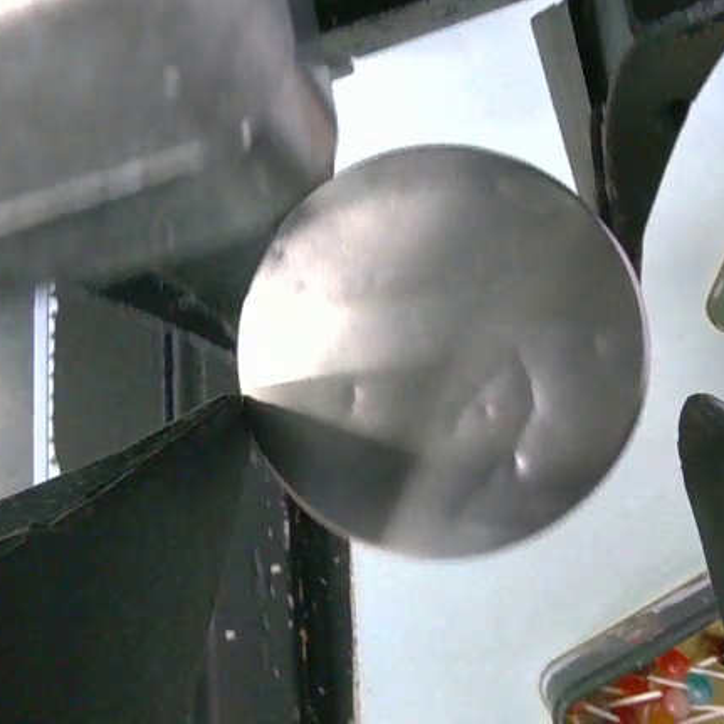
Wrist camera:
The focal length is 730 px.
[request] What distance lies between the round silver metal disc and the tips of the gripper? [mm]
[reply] 16 millimeters
